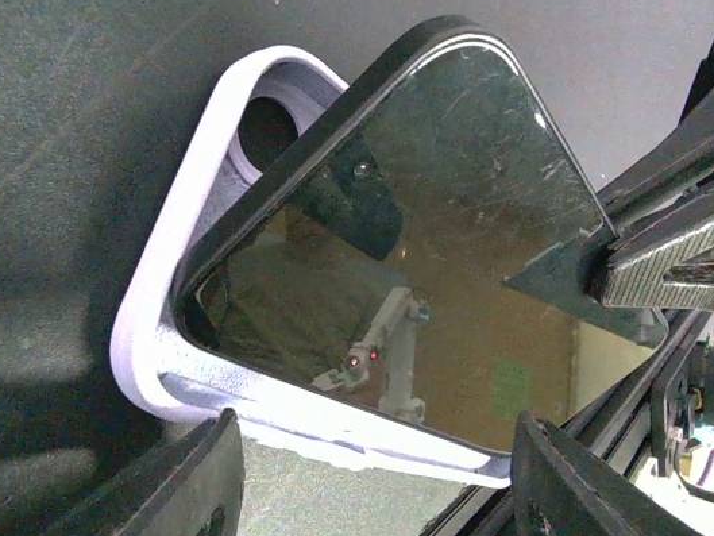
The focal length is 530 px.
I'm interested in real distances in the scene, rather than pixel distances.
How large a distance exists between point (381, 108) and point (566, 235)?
0.054 meters

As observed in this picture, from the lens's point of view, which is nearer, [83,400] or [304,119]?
[83,400]

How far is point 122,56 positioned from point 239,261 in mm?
41

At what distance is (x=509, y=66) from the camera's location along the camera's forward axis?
0.076 metres

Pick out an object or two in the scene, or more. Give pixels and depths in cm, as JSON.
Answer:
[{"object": "lavender case", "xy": [162, 328], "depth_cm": 9.2}]

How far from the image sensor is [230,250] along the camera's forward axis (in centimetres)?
8.4

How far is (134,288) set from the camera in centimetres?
9.1

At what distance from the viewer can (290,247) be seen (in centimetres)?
8.7

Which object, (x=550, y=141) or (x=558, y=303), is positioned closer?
(x=550, y=141)

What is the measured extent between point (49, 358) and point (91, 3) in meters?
0.057

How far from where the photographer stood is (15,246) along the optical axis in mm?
80

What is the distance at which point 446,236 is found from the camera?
0.314 ft

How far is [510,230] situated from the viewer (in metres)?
0.101

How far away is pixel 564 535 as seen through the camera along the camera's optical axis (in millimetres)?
70

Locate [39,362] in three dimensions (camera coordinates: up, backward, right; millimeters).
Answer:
(-15, -83, -49)

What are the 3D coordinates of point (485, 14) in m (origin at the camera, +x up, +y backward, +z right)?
(0.086, -0.177, 0.043)

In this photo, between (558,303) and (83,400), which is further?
(558,303)

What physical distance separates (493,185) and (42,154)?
0.072 m
